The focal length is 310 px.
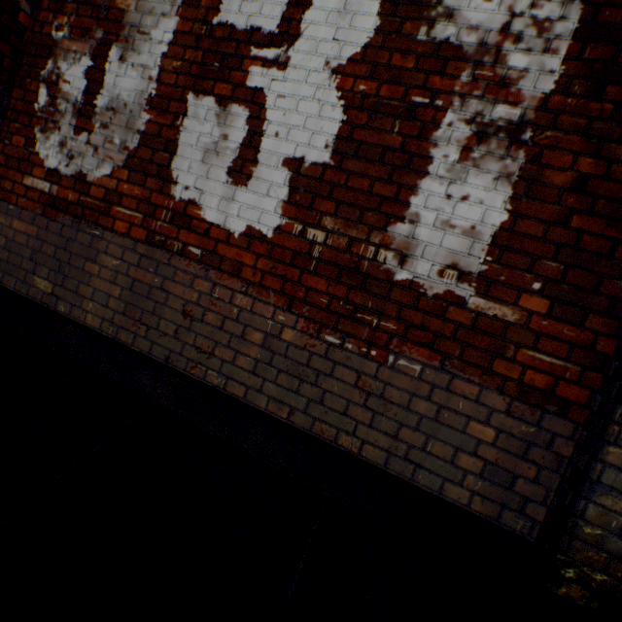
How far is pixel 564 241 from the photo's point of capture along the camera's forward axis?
1.59 meters

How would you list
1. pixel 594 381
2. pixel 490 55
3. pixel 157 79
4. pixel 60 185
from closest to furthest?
pixel 594 381
pixel 490 55
pixel 157 79
pixel 60 185

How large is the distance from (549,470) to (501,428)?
0.97 ft

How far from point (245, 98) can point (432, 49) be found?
1.16 meters

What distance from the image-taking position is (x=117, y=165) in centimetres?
230

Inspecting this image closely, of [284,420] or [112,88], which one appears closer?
[284,420]

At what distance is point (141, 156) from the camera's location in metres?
2.25

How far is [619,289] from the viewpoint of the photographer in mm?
1531

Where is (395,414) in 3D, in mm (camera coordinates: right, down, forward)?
(483, 594, 1786)

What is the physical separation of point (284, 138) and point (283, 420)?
179 cm

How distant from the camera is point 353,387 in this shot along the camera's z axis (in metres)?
1.85

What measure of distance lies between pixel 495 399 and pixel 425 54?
1968 mm

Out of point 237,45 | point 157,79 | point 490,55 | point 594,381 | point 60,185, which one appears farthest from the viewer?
point 60,185

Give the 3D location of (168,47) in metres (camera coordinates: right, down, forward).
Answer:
(-1.01, -1.87, 2.21)

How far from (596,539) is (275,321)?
187 centimetres

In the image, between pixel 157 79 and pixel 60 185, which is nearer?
pixel 157 79

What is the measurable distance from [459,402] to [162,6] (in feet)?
10.9

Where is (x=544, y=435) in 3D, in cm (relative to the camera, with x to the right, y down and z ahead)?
(120, 64, 160)

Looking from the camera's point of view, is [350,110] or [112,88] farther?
[112,88]

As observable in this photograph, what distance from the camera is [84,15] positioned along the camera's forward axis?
241 cm

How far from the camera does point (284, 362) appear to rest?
1958mm

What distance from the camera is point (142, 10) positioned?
7.45 feet

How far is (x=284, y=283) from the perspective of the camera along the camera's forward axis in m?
1.97
